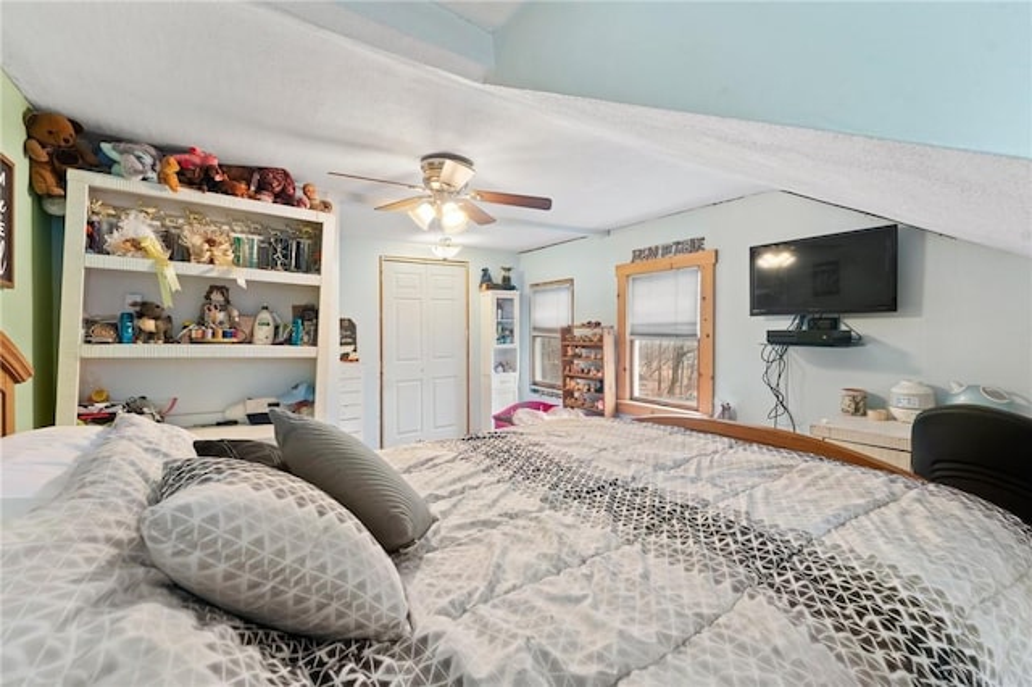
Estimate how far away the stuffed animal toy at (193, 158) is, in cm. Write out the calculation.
Opposite edges: (174, 159), (216, 156)
Real span ≈ 22.3 cm
Span in the image = √((216 − 174)² + (159 − 156)²) = 42 px
Focal length ≈ 450 px
Depth = focal length × real span ÷ span in the image = 450 × 22.3 ÷ 42 = 238.9 cm
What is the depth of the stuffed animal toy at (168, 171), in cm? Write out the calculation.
Opposite edges: (169, 155), (171, 191)
Real span ≈ 18.2 cm
Span in the image = √((171 − 169)² + (191 − 155)²) = 36 px
Depth = focal length × real span ÷ span in the image = 450 × 18.2 ÷ 36 = 227.5 cm
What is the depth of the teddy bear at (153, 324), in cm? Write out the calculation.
Opposite edges: (133, 322), (172, 322)
Real span ≈ 20.9 cm
Span in the image = 172 − 133 = 39 px
Depth = focal length × real span ÷ span in the image = 450 × 20.9 ÷ 39 = 241.2 cm
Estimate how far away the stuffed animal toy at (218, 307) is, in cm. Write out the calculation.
Opposite edges: (219, 285), (219, 328)
Real span ≈ 25.5 cm
Span in the image = 328 − 285 = 43 px
Depth = focal length × real span ÷ span in the image = 450 × 25.5 ÷ 43 = 266.9 cm
